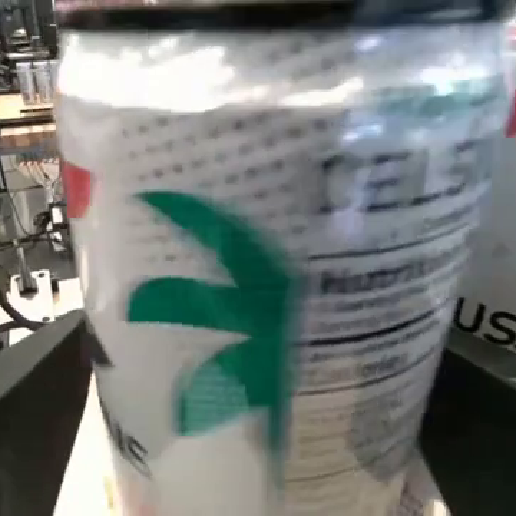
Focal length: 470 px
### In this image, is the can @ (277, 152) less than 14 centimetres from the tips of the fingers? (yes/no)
Yes

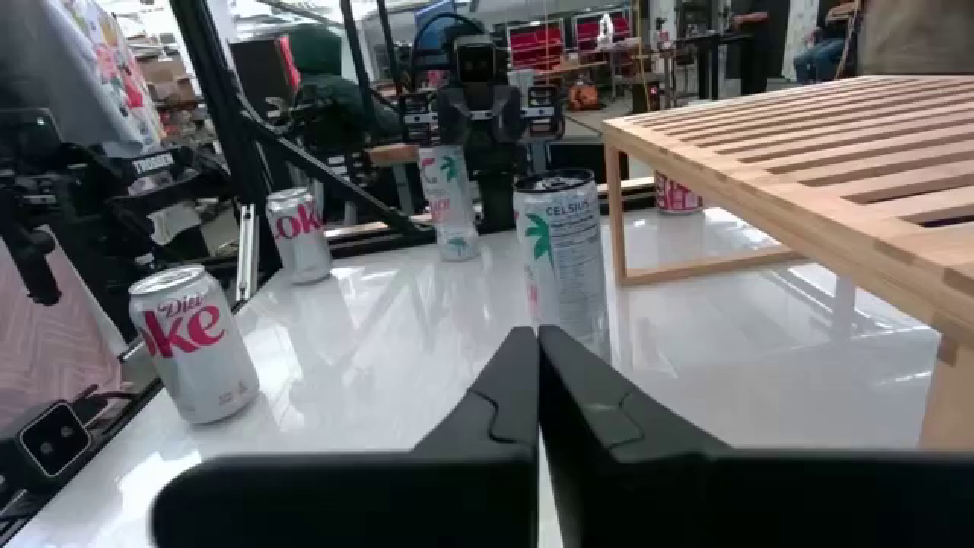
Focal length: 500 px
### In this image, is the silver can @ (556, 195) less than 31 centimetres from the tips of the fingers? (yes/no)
Yes

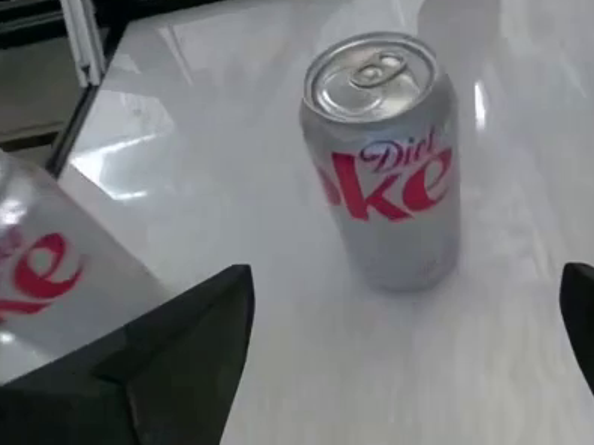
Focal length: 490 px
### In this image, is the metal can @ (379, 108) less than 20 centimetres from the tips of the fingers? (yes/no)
Yes

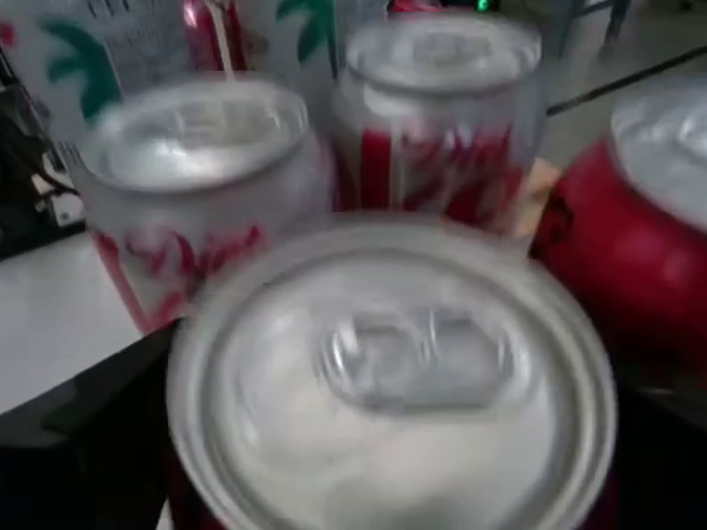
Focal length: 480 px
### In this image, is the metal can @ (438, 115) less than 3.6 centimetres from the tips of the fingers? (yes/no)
No

